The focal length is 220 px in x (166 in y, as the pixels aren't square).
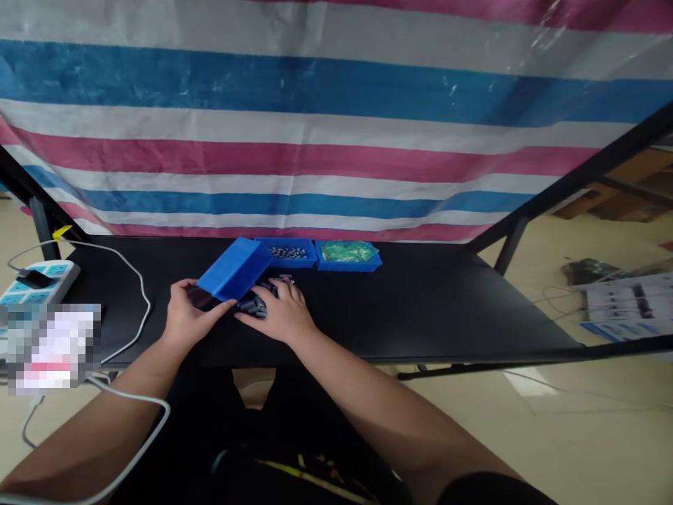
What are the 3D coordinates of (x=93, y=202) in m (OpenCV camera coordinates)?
(-0.533, -0.151, 0.356)

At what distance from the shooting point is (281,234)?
0.586 m

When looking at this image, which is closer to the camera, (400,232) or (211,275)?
(211,275)

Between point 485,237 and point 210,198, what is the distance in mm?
773

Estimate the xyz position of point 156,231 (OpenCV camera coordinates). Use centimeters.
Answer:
(-46.8, -7.6, 47.2)

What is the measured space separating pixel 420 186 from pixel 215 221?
1.574 feet

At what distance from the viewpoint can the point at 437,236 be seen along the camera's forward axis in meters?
0.814

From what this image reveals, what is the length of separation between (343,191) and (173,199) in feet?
1.234

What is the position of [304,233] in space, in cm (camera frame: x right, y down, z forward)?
(-8.9, -7.1, 61.8)

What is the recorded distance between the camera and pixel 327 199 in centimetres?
52.6

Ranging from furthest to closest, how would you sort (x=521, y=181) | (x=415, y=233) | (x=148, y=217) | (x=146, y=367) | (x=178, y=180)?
1. (x=415, y=233)
2. (x=521, y=181)
3. (x=148, y=217)
4. (x=178, y=180)
5. (x=146, y=367)

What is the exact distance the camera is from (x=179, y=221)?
455 mm

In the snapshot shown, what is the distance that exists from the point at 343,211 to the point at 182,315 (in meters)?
0.457

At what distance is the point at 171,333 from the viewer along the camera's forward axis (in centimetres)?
27.8

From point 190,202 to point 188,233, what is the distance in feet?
0.437

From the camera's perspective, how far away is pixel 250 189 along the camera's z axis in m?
0.427

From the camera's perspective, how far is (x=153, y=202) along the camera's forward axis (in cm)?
38.9

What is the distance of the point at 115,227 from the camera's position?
43.3cm

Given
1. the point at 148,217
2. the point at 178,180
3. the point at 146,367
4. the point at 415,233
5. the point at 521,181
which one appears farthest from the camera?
the point at 415,233

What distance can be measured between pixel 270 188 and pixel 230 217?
0.453 feet

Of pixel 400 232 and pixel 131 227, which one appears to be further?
pixel 400 232

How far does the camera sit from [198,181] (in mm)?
374
